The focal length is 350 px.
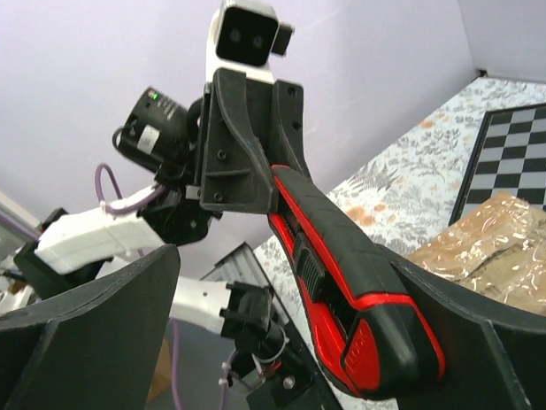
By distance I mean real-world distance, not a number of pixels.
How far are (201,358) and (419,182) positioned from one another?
558 mm

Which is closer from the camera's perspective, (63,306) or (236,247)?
(63,306)

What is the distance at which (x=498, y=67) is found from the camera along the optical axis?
822 millimetres

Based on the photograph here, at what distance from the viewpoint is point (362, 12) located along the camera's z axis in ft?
2.40

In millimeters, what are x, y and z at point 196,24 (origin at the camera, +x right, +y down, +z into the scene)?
(-140, -329, 633)

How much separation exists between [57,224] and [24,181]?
0.27m

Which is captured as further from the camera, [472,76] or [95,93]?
[472,76]

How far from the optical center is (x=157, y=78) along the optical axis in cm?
64.7

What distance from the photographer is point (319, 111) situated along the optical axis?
78.8 centimetres

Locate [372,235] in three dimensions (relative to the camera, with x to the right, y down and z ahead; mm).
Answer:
(192, 58, 666)

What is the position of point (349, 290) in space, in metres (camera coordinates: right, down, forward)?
(0.022, 0.024, 0.100)

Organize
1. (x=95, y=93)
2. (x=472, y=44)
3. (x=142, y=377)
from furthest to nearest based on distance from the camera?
(x=472, y=44) > (x=95, y=93) > (x=142, y=377)

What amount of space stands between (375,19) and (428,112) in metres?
0.28

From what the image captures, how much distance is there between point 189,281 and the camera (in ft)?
1.73

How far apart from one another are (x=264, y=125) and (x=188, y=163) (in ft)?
0.36

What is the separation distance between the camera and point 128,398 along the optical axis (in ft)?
0.32

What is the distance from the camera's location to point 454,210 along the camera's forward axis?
0.58 m

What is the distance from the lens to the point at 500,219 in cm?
30.4

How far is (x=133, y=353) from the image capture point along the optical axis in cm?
10.0

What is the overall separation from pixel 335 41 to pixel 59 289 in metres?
0.68

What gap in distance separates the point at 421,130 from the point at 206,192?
725 mm

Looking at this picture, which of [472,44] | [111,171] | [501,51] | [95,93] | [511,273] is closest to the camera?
[511,273]

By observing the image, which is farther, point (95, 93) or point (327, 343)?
point (95, 93)
